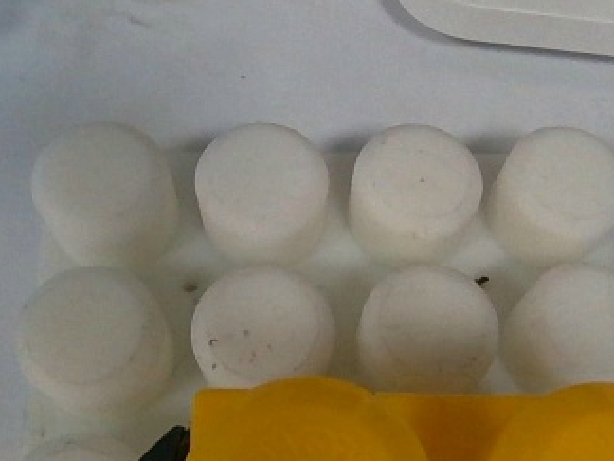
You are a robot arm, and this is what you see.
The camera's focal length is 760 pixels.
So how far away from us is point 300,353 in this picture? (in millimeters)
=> 136
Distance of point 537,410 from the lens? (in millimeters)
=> 76
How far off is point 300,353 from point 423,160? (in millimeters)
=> 49
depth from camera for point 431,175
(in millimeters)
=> 154
